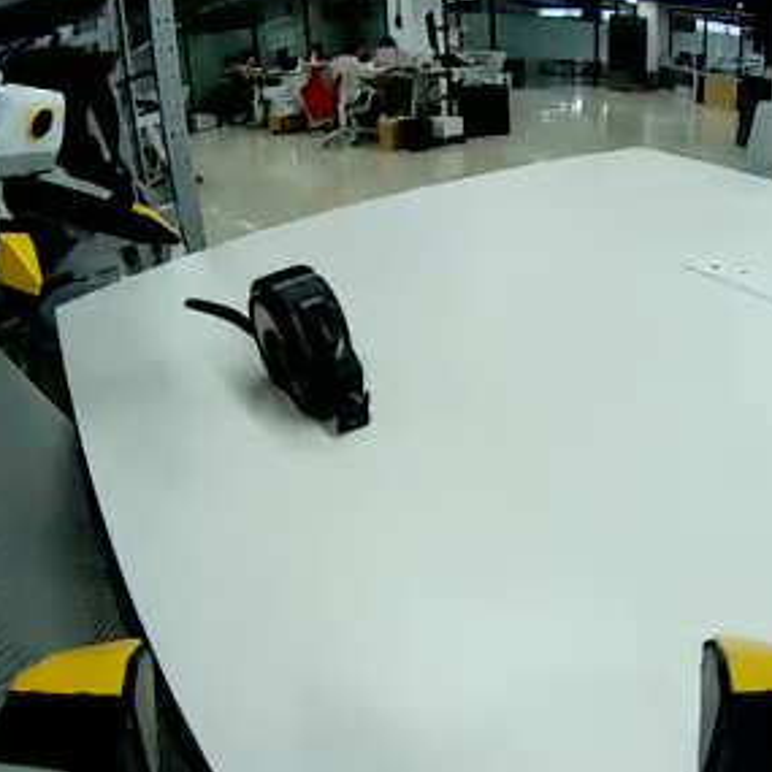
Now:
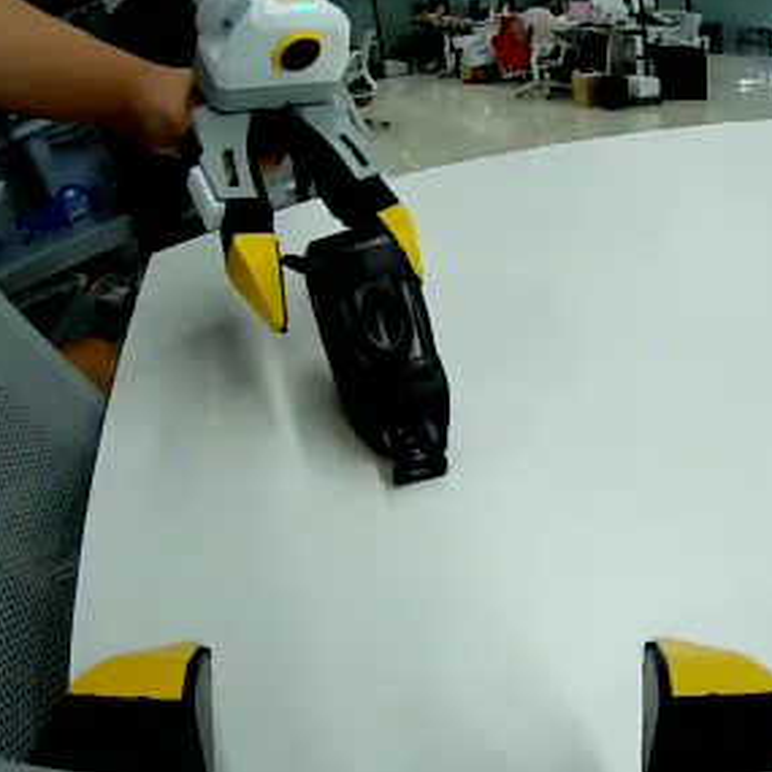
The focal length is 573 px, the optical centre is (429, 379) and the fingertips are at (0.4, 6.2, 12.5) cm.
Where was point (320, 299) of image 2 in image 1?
[275, 315]
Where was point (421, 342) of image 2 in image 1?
[343, 339]
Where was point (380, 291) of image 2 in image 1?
[319, 305]
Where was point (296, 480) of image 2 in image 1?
[264, 445]
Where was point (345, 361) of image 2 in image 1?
[294, 356]
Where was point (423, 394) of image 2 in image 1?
[346, 373]
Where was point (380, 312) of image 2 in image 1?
[322, 319]
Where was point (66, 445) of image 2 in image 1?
[54, 459]
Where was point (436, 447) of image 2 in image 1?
[361, 406]
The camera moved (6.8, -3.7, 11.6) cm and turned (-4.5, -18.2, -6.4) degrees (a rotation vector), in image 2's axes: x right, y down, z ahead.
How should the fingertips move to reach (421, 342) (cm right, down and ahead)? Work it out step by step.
In image 1: (343, 339)
Lens distortion: small
Corrected for the turn = (343, 339) rotated by (4.5, 18.2, 6.4) degrees = (534, 294)
Shift in x = 534 - 421 = 113 px
Pixels from centre = 534 - 429 = 105 px
Depth = (focal length × move right - pixels from centre × move ahead) / shift = (573 × 6.8 - 105 × 11.6) / 113 = (3896.4 - 1218) / 113 = 2678.4 / 113 = 23.7 cm
Right of the camera = (x - centre x) × depth / focal length = (421 - 429) × 23.7 / 573 = -0.3 cm
Down from the camera = (y - centre y) × depth / focal length = (342 - 379) × 23.7 / 573 = -1.5 cm
Offset = (right, down, depth) - fingertips = (-0.3, -1.5, 23.7) - (0.4, 6.2, 12.5) = (-0.7, -7.7, 11.2) cm
Between the fingers? no
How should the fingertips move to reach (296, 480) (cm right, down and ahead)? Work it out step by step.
In image 1: (264, 445)
Lens distortion: small
Corrected for the turn = (264, 445) rotated by (4.5, 18.2, 6.4) degrees = (447, 390)
Shift in x = 447 - 296 = 151 px
Pixels from centre = 447 - 429 = 18 px
Depth = (focal length × move right - pixels from centre × move ahead) / shift = (573 × 6.8 - 18 × 11.6) / 151 = (3896.4 - 208.8) / 151 = 3687.6 / 151 = 24.4 cm
Right of the camera ≈ -5.8 cm
Down from the camera ≈ 4.5 cm
Offset = (right, down, depth) - fingertips = (-5.8, 4.5, 24.4) - (0.4, 6.2, 12.5) = (-6.2, -1.7, 11.9) cm
Between the fingers? no
